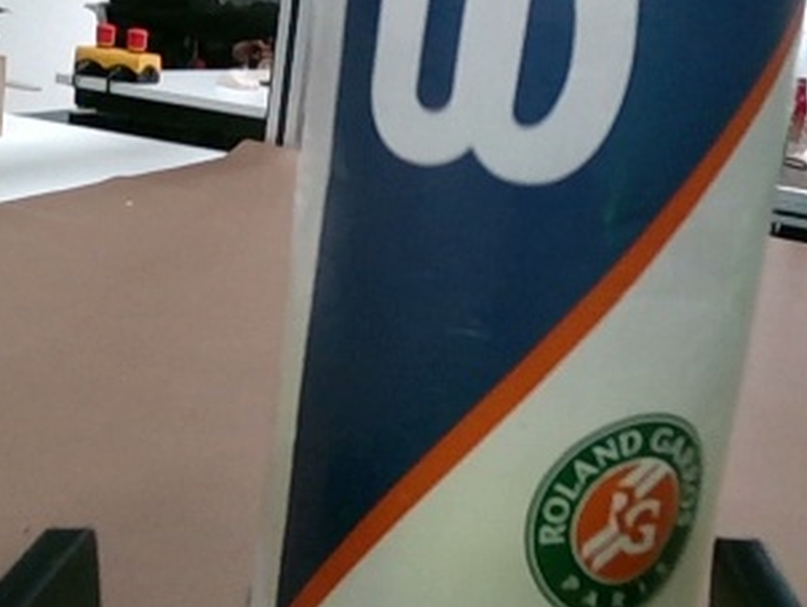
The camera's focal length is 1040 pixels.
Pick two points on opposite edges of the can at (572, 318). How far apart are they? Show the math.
True size: about 6.5 cm
Endpoints: (293, 289), (750, 338)
Size in the image = sqrt((750 - 293)^2 + (338 - 289)^2) = 460 px
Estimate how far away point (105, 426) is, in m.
0.426
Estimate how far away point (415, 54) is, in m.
0.130
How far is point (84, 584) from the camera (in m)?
0.145
